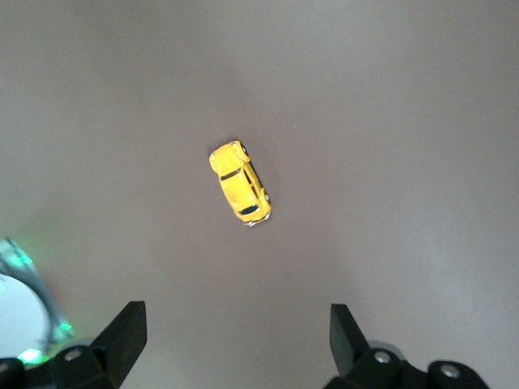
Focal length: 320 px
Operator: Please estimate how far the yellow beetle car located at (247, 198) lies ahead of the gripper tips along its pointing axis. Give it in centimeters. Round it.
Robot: 23
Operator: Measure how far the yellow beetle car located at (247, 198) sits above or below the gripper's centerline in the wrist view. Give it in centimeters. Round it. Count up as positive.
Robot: +3
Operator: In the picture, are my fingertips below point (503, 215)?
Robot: yes
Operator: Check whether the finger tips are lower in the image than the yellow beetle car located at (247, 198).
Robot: yes
